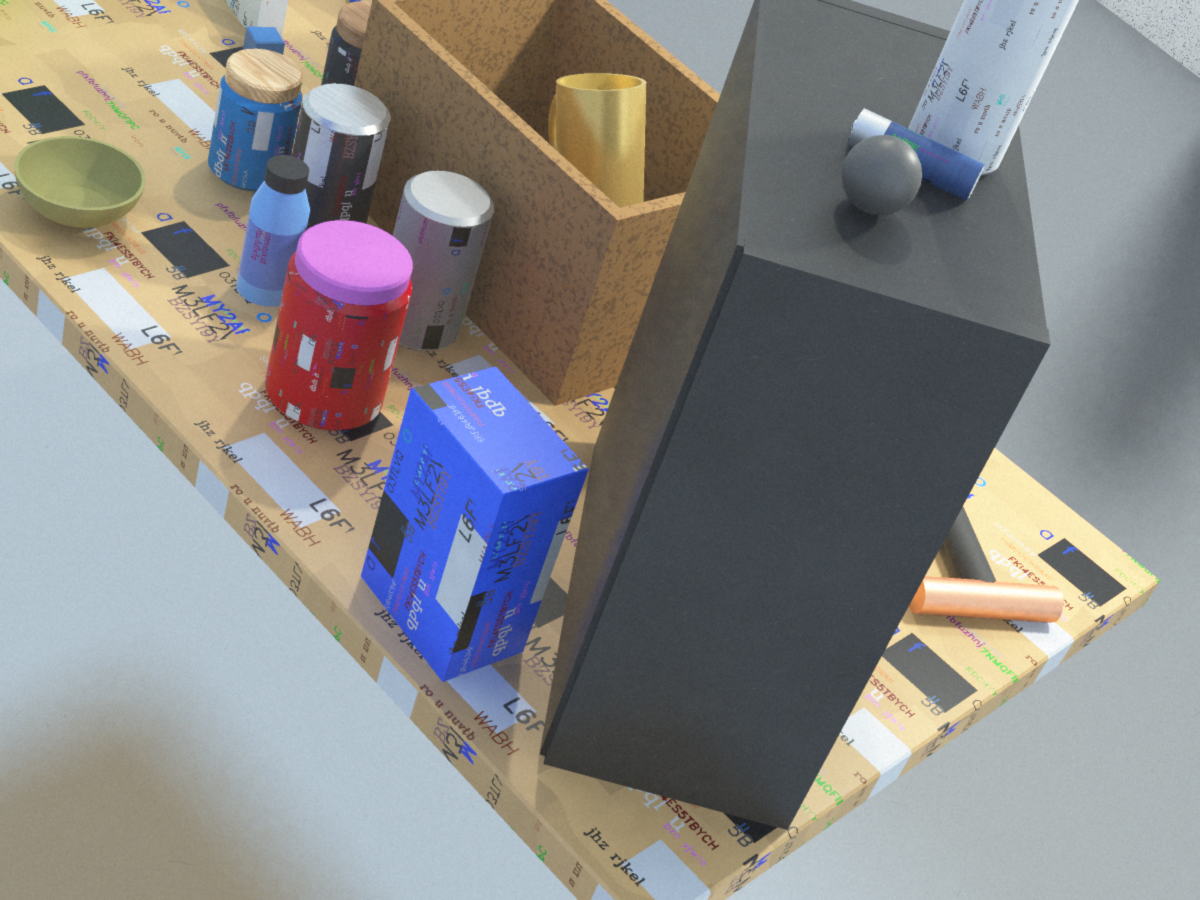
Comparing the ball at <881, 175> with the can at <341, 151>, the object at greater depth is the can.
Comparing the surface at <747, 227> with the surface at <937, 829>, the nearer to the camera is the surface at <747, 227>.
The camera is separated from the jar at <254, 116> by 4.7 feet.
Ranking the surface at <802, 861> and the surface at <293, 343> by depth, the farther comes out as the surface at <802, 861>.
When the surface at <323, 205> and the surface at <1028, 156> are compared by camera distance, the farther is the surface at <1028, 156>.
